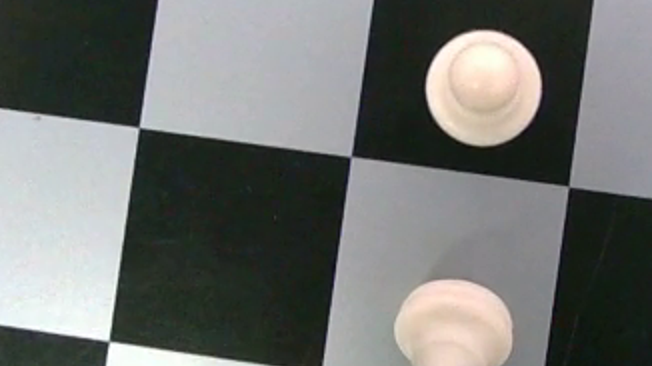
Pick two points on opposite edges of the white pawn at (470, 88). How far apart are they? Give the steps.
Actual size ≈ 1.6 cm
Endpoints: (427, 88), (541, 88)
Size in pixels = 541 - 427 = 114 px
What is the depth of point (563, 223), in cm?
11.2
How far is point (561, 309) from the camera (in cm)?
11.2
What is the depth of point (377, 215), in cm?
11.3
